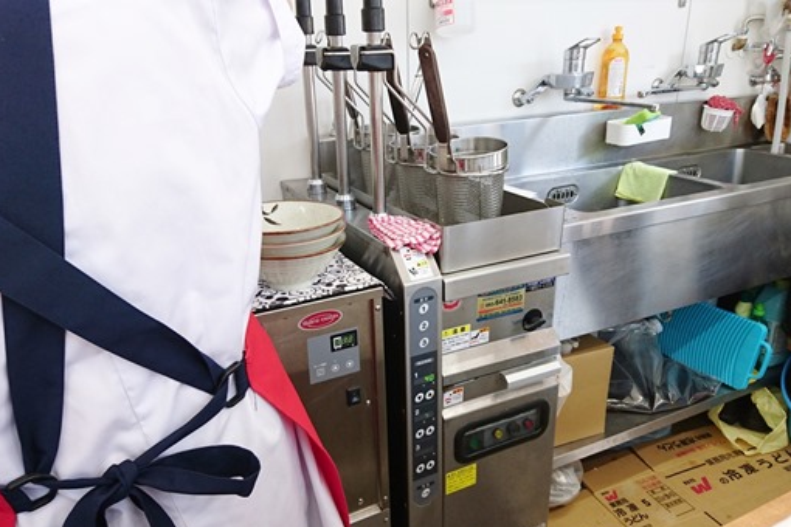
From the camera's viewpoint, the closer of the metal pipe near (341, 135) and the black trash bag near (650, 372) is the metal pipe.
The camera's distance to the drain pipe near (784, 84) is greater than its distance to the metal drain tray near (503, 234) by 0.92 m.
Comparing the spot at pixel (484, 335) and the spot at pixel (712, 470), the more distant object is the spot at pixel (712, 470).
From the lens, the spot at pixel (100, 216) is about 0.86 m away.
